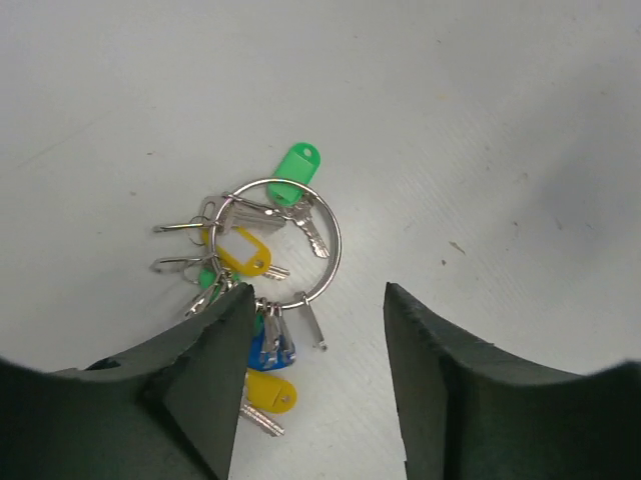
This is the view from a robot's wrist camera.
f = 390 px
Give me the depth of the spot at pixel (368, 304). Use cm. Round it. About 26 cm from the camera.
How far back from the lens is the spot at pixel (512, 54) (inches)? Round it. Roughly 13 in.
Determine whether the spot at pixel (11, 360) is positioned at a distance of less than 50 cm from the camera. Yes
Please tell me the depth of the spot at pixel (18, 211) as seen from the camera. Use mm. Somewhere near 218 mm.
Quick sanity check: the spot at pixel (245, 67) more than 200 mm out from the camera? Yes
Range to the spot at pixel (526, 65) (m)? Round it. 0.33 m from the camera.
